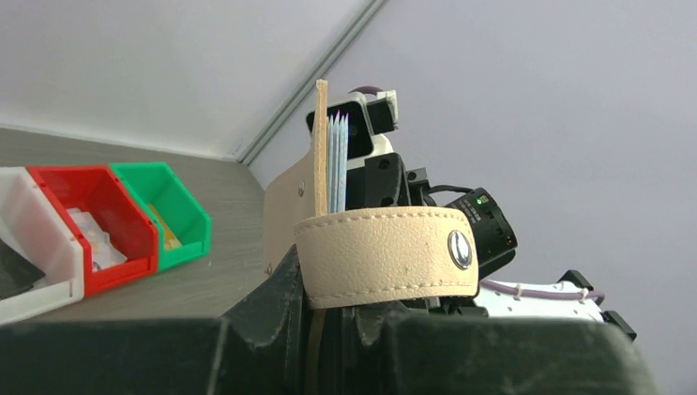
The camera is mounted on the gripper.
Judging by eye, the surface at x=165, y=83 is 786 millimetres from the camera.
Between the surface at x=431, y=258 and the surface at x=473, y=82, the one that lies farther from the camera is the surface at x=473, y=82.
Looking through the camera, the surface at x=266, y=142 is about 1115 millimetres away.
The camera sees the surface at x=110, y=45 at a depth of 657 millimetres.
The surface at x=381, y=168 and the surface at x=557, y=68 differ in depth, and the closer of them is the surface at x=381, y=168.
